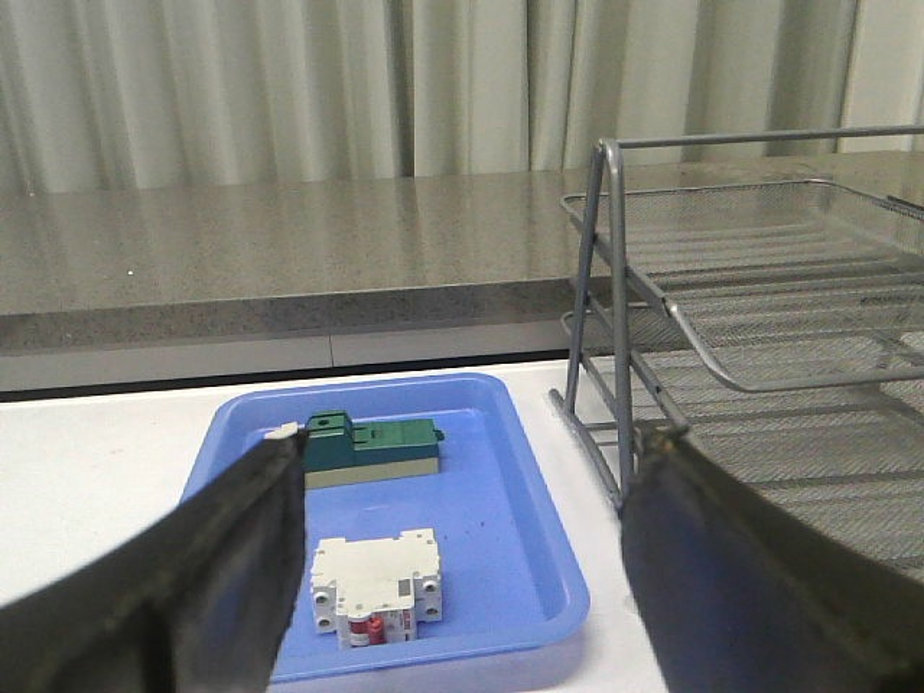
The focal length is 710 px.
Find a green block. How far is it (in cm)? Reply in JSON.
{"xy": [367, 445], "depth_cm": 55.7}
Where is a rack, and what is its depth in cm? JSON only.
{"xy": [752, 289], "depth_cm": 53.1}
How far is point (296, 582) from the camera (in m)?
0.114
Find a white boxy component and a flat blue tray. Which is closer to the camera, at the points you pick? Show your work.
White boxy component: at (374, 582), depth: about 42.0 cm
Flat blue tray: at (540, 506), depth: about 49.2 cm
Compare the depths: 42.0 < 49.2
Closer to the camera: white boxy component
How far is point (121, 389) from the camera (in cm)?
73.4
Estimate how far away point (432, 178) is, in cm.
119.7
